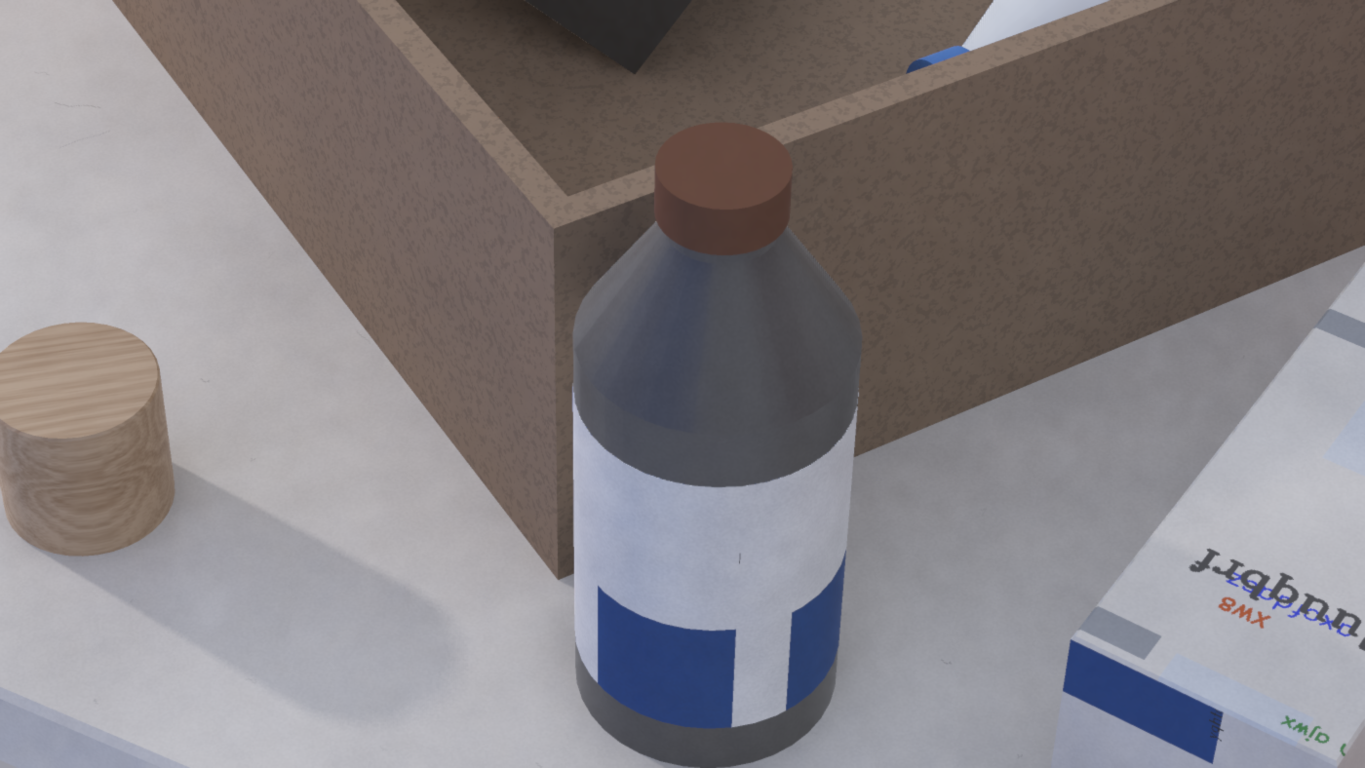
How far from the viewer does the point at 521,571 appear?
820mm

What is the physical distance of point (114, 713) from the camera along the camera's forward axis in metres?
0.782

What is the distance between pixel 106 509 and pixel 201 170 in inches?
6.25

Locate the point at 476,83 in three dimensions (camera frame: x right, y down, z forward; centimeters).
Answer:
(-6.3, -9.2, 96.5)

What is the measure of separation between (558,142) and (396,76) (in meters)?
0.155

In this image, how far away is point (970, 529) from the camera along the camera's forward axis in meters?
0.834

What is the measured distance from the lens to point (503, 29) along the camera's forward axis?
98.6 centimetres

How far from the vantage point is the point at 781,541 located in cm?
72.4

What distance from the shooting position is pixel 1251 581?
720 millimetres

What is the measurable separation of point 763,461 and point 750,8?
1.061 feet

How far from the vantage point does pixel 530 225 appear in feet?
2.454

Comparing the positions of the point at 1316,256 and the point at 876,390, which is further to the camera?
the point at 1316,256

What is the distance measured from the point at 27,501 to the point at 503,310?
13.6cm

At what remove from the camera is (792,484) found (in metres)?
0.712

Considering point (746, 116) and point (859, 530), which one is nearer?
point (859, 530)

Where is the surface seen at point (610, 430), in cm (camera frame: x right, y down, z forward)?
(-1.6, 1.0, 70.9)

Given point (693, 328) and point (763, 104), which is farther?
point (763, 104)
